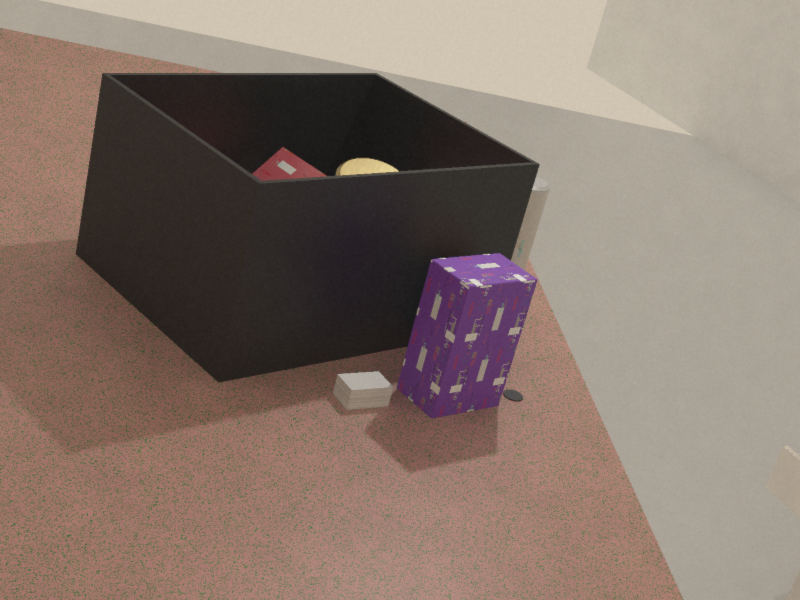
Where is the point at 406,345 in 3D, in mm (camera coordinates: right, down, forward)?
(7, 52, 1508)

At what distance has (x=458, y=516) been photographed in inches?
47.98

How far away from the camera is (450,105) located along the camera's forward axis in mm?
5855

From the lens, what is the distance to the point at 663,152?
5.995 m

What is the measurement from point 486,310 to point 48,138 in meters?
0.789

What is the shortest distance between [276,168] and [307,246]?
0.883 feet

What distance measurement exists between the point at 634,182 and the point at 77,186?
4035 mm

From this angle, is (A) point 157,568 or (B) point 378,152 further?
(B) point 378,152

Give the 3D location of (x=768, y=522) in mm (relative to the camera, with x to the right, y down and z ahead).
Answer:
(898, 542, 3202)

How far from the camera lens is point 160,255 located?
4.550 ft

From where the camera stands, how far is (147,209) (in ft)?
4.578

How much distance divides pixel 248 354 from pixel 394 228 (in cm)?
20.7

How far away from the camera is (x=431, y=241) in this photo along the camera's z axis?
4.757 ft

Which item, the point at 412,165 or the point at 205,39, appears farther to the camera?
the point at 205,39

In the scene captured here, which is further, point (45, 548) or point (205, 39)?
point (205, 39)

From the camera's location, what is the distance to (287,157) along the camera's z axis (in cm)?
157.5

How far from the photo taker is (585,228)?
4810 millimetres
